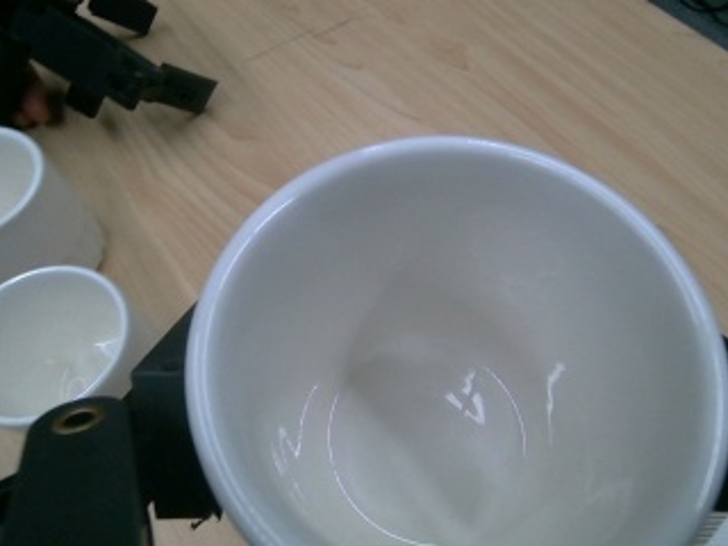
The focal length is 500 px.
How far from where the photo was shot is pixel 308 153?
1.057ft

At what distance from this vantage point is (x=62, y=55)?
26.7 cm

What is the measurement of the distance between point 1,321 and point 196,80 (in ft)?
0.594

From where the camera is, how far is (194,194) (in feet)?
1.004

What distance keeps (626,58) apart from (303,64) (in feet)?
0.811

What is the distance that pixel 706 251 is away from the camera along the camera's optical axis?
289 mm

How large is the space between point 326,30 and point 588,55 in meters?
0.203

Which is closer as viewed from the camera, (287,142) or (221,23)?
(287,142)

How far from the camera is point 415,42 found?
37.6 centimetres

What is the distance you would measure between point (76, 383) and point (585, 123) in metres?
0.341

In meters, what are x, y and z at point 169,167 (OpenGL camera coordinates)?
(-0.122, 0.067, -0.316)

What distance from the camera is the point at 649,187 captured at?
312 mm

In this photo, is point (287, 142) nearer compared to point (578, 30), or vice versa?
point (287, 142)

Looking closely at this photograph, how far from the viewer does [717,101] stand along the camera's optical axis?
35.0 centimetres

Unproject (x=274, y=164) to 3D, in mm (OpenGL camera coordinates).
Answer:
(-57, 69, -318)

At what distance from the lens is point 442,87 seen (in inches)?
13.91

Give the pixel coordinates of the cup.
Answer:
(458, 342)
